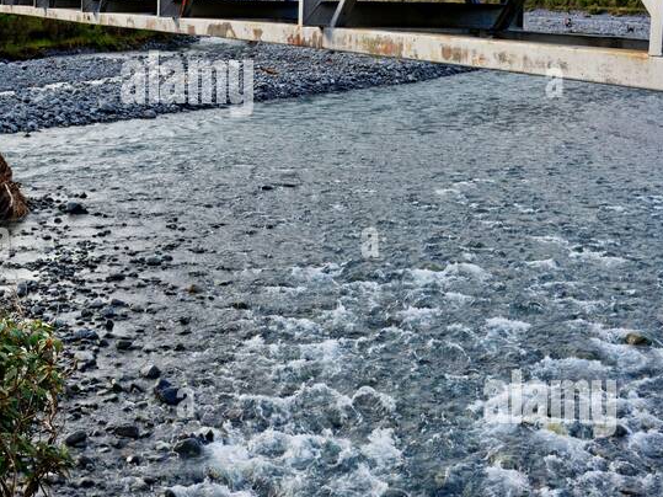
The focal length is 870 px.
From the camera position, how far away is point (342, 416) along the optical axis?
365 inches

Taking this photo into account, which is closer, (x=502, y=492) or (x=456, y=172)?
(x=502, y=492)

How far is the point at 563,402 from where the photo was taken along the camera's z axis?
9860mm

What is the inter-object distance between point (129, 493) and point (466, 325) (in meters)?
5.41

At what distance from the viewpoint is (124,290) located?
12.0m

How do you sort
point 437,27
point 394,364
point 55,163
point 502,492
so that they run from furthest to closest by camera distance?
point 55,163 > point 394,364 > point 502,492 > point 437,27

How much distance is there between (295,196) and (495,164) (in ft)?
19.2

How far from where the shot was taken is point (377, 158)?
21.5m

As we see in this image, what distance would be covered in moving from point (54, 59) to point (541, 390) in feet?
108

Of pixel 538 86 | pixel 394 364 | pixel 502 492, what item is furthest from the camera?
pixel 538 86

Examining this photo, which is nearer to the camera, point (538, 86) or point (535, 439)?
point (535, 439)

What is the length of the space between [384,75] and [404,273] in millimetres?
26434

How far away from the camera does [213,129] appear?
2491cm

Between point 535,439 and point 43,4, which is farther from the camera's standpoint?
point 43,4

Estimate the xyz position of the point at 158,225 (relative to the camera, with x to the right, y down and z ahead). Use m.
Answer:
(-3.05, -0.39, 15.17)

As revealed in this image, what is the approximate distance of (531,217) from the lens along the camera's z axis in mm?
16679

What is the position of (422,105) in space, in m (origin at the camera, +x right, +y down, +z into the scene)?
(3.09, -5.01, 30.93)

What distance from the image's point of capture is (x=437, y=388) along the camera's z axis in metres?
9.99

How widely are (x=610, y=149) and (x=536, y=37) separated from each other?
20088mm

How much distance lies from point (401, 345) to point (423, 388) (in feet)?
3.56

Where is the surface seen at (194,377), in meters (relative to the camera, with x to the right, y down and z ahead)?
(-1.51, 1.40, 9.72)

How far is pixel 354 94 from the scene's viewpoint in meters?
33.5

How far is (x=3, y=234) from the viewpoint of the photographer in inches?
558
